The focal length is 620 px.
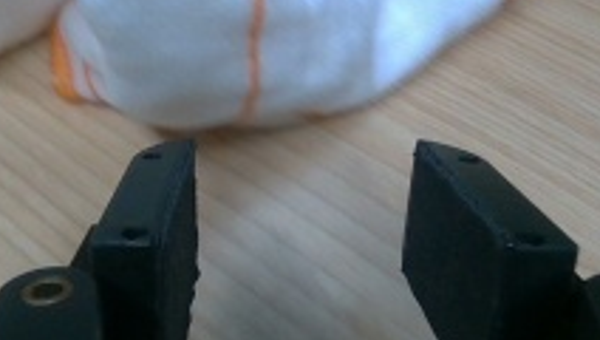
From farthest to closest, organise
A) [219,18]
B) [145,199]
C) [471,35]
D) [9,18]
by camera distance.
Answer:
[471,35] → [9,18] → [219,18] → [145,199]

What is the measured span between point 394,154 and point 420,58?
30 millimetres

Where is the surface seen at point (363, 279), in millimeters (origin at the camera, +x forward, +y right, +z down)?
(125, 12, 22)

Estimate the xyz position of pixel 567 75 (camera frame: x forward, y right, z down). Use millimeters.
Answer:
(161, 67, -24)

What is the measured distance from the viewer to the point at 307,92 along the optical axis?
13.9 centimetres

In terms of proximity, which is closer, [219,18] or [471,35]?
[219,18]

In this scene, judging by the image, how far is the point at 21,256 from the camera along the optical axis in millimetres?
122

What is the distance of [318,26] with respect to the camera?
5.33 inches

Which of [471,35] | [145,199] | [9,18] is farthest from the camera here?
[471,35]

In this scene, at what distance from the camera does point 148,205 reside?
79 mm

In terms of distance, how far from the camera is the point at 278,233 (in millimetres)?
129

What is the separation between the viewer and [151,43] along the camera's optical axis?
0.390 feet

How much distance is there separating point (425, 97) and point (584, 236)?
0.05 metres

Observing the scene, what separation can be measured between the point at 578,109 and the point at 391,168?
0.05 m

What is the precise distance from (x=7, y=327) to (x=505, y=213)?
5.9 cm

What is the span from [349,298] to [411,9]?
81 millimetres

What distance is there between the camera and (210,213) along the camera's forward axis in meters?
0.13

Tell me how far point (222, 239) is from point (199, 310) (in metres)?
0.01

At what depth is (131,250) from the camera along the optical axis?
0.07 metres

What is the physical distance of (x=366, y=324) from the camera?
121 mm

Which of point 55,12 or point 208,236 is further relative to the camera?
point 55,12

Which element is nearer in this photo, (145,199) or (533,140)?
(145,199)

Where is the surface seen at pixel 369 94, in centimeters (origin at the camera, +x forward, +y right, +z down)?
(14.8, 1.6, -1.8)
